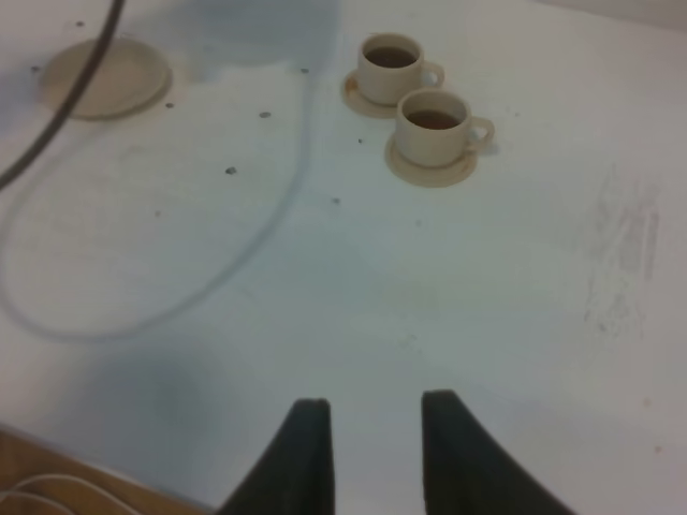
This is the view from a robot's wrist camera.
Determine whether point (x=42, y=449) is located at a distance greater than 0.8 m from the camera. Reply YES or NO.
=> NO.
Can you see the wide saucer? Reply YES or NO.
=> YES.
